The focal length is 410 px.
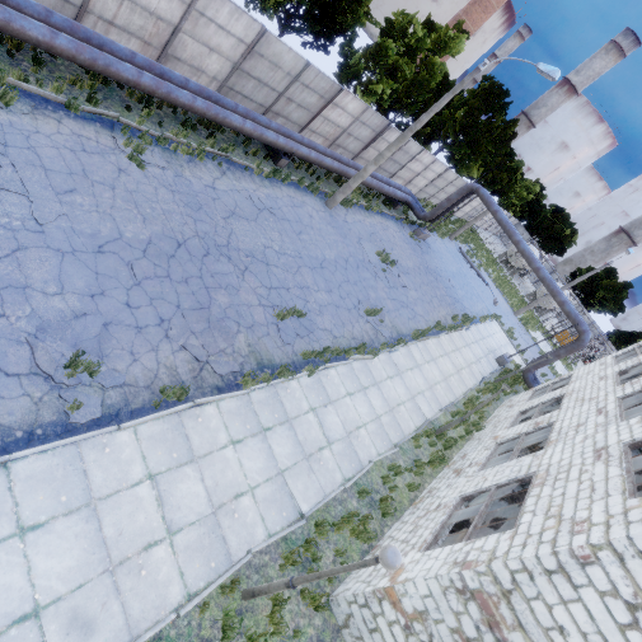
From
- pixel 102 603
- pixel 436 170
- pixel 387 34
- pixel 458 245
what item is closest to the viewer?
pixel 102 603

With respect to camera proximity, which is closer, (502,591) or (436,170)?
(502,591)

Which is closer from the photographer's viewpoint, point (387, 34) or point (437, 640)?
point (437, 640)

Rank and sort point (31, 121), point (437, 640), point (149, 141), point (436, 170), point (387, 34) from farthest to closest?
point (436, 170), point (387, 34), point (149, 141), point (31, 121), point (437, 640)

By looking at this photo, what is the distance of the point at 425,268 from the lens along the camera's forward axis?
2673cm

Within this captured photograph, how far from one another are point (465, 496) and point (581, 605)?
188 inches

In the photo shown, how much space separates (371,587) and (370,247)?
16040 mm

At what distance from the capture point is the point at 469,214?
159ft

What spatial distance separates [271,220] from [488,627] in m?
12.9

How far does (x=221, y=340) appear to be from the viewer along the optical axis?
10.3 meters

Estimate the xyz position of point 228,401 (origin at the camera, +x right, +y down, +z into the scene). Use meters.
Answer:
(-2.17, 1.82, 9.50)

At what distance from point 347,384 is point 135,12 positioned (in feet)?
46.2

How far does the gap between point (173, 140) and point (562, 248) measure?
211 ft

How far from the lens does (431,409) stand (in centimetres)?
1665

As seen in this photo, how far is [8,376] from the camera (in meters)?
6.46

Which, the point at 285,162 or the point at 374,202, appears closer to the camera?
the point at 285,162

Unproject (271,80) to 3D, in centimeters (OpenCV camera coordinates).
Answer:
(-223, -1079, 1740)

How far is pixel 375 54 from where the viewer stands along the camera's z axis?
22.7 metres

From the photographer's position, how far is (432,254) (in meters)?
30.1

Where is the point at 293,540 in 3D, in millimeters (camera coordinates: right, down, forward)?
(-611, 4604, 8923)

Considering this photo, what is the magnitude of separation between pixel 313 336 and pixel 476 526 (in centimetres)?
680

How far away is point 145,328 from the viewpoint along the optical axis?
8.81 meters

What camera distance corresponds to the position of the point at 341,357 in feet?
45.7
